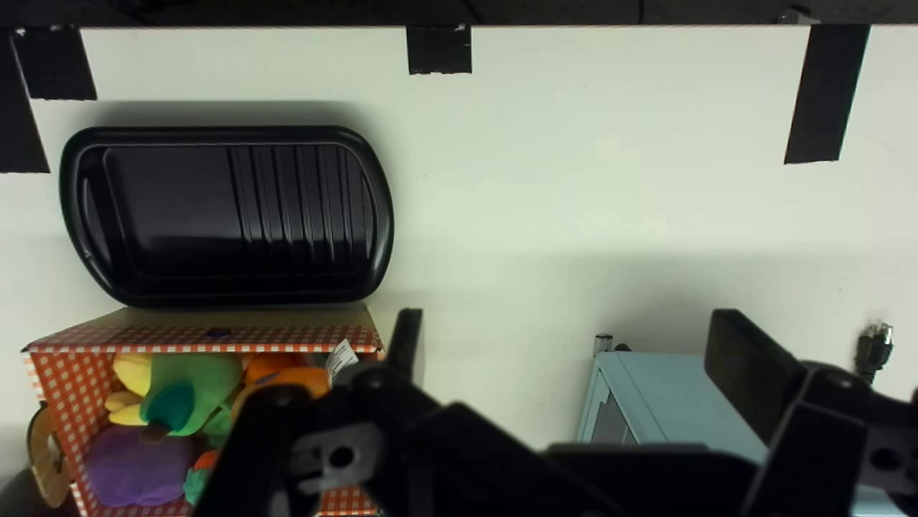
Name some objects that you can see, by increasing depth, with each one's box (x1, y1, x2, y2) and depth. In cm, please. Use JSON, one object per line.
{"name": "green plush toy", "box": [140, 353, 242, 441], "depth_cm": 39.0}
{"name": "black tape strip", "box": [13, 27, 98, 100], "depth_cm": 39.7}
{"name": "black tape strip", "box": [406, 24, 472, 75], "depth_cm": 41.1}
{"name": "black tape strip", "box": [0, 31, 49, 172], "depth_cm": 42.1}
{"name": "red checkered box", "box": [23, 304, 383, 517], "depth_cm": 42.2}
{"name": "purple plush toy", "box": [86, 426, 196, 507], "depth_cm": 42.6}
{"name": "yellow plush toy", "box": [105, 353, 152, 427], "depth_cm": 42.8}
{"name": "black tape strip", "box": [785, 24, 870, 164], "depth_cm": 43.2}
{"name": "light blue toaster oven", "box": [578, 351, 904, 517], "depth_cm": 44.7}
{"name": "orange plush toy", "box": [245, 353, 306, 386], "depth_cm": 44.9}
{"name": "black baking tray", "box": [60, 126, 394, 307], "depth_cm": 45.0}
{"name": "black power plug", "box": [855, 323, 893, 383], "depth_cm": 55.1}

